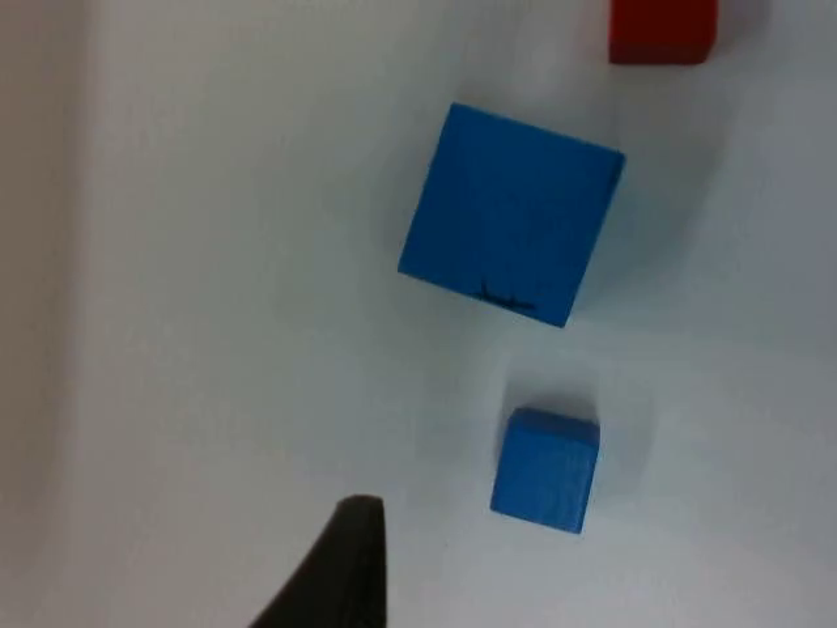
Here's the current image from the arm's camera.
Operator: Tell me the width of the small blue cube at pixel (548, 469) in the real world. Answer in a sentence.
Robot: The width of the small blue cube at pixel (548, 469) is 3.1 cm.
Operator: Give the depth of the small blue cube at pixel (548, 469) relative to the camera. Answer in a sentence.
Robot: The small blue cube at pixel (548, 469) appears at a camera distance of 25.8 cm.
Operator: How long would a straight line from the small red block at pixel (663, 32) to the small blue cube at pixel (548, 469) be? Answer in a sentence.
Robot: The Euclidean distance from the small red block to the small blue cube at pixel (548, 469) measures 14.0 cm.
